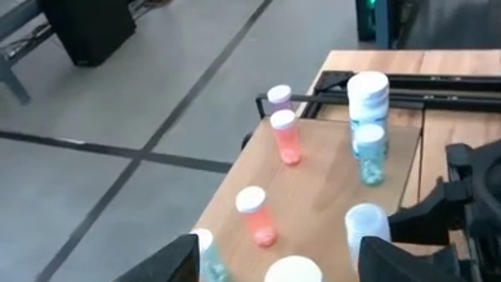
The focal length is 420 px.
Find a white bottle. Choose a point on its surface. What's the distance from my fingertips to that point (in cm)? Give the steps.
Where the fingertips would meet: at (287, 256), depth ~ 11.0 cm
White bottle: at (367, 88), depth ~ 40.0 cm
Forward = object depth - fingertip depth = 40.0 - 11.0 = 29.0 cm
Right of the fingertips ~ 10.4 cm
Down from the fingertips ~ -11.1 cm
Straight-line distance = sqrt(forward**2 + right**2 + down**2) = sqrt(29.0**2 + 10.4**2 + (-11.1)**2) = 32.7 cm
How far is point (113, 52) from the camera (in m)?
3.223
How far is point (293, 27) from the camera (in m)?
2.818
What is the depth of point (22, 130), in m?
2.753
